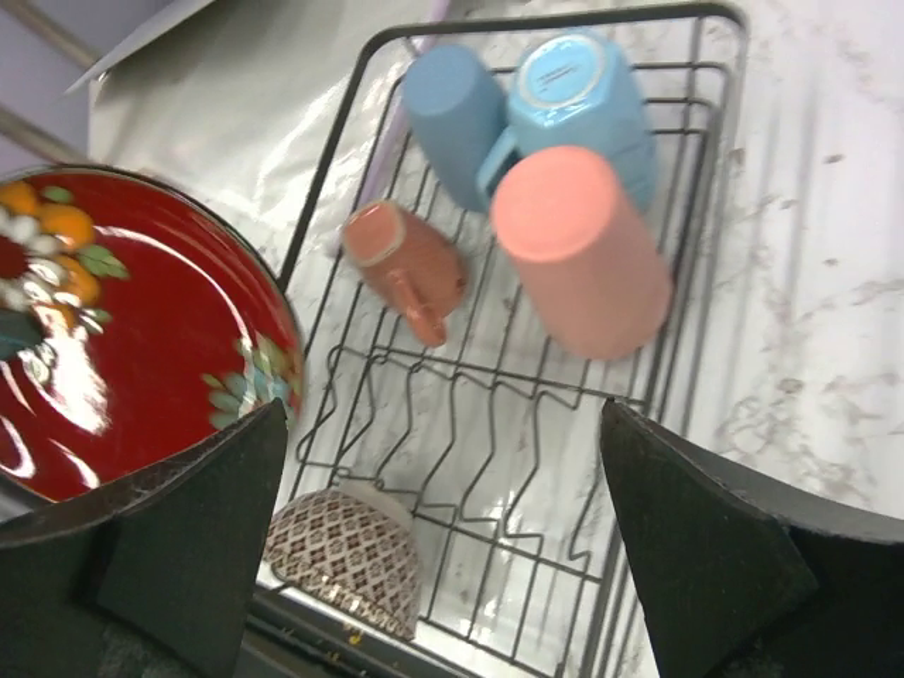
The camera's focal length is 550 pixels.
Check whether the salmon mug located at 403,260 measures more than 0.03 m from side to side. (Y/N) Y.
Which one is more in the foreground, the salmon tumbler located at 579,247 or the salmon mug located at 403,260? The salmon tumbler.
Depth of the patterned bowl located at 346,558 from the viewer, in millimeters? Approximately 291 mm.
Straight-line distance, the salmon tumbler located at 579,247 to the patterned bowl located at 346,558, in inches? Approximately 7.8 in.
